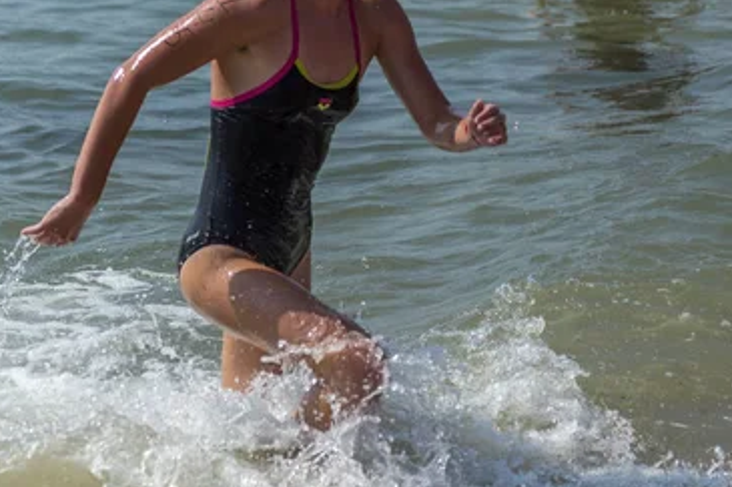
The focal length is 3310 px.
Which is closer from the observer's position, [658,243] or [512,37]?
[658,243]

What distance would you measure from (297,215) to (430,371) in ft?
2.19

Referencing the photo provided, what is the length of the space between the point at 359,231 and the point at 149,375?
3.32 meters

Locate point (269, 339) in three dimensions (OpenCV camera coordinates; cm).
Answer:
(-26, 26, 910)

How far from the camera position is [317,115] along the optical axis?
9618mm

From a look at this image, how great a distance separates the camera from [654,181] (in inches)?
613

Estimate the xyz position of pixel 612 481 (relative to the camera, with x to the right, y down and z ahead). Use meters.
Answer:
(0.74, 0.72, 10.00)

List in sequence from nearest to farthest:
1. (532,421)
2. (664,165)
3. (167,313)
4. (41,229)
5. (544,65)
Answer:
(41,229), (532,421), (167,313), (664,165), (544,65)

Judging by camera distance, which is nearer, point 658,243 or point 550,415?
point 550,415

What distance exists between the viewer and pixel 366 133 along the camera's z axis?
18.1 meters

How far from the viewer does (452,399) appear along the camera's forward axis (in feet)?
35.6

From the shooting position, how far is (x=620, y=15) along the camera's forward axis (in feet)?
74.7

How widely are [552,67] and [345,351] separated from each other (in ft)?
38.7

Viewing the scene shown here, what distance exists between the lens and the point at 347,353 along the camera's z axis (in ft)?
29.2

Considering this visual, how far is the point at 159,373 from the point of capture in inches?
471

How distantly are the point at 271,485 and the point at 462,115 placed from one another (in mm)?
1219

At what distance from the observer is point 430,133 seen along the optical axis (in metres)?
9.80

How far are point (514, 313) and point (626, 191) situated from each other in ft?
8.84

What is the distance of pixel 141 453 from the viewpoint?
33.6ft

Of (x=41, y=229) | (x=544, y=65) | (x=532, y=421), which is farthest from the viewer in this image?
(x=544, y=65)

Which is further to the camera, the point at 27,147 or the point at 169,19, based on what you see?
the point at 169,19

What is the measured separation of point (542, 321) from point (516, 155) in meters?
4.50

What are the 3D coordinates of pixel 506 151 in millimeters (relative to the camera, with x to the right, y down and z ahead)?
(731, -480, 17222)
